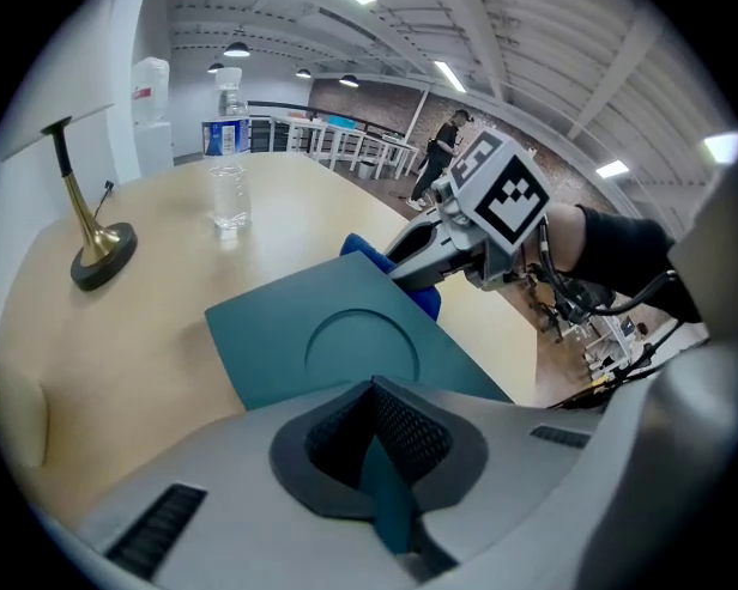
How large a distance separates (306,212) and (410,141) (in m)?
5.293

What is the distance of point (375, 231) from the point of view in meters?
0.356

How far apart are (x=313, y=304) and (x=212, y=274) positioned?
0.167 metres

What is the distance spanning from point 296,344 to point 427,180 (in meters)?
3.107

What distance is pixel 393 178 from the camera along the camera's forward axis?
3462 millimetres

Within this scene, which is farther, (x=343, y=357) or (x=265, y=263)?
(x=265, y=263)

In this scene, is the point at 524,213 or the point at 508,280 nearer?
the point at 524,213

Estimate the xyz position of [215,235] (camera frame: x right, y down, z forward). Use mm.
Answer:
(-238, -91, 222)

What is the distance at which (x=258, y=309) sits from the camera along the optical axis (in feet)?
0.370

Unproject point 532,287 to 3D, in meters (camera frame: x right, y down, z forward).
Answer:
(2.768, -0.099, 2.450)

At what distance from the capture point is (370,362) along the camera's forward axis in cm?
11.8

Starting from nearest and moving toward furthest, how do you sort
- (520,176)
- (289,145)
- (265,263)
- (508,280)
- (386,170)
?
1. (520,176)
2. (508,280)
3. (265,263)
4. (289,145)
5. (386,170)

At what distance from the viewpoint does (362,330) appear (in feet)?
0.430

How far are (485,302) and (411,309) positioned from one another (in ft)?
0.859

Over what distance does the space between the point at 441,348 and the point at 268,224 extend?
12.29 inches

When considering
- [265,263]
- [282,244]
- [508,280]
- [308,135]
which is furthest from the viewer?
[308,135]

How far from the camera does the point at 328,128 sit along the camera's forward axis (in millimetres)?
2129

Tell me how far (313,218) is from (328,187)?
18.2 centimetres

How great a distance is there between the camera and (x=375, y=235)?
34.7cm

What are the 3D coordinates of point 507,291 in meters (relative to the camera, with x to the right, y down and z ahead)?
(1.850, -0.035, 2.079)

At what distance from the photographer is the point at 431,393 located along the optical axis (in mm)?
80

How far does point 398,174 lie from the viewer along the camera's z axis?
11.442 feet

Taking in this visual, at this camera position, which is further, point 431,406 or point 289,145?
point 289,145
